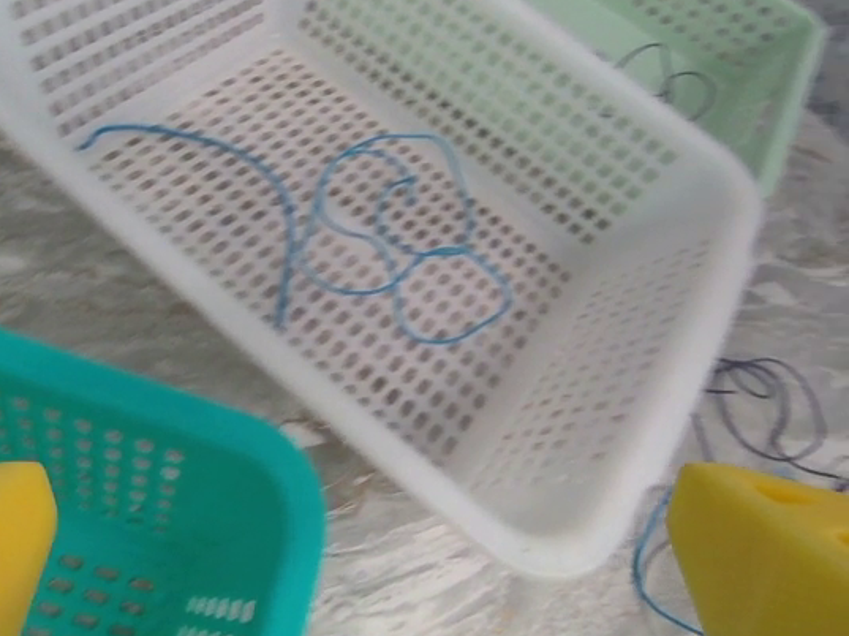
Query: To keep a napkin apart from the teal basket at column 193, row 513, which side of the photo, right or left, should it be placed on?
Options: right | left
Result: right
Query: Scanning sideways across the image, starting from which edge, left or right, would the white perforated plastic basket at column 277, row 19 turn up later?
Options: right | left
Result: right
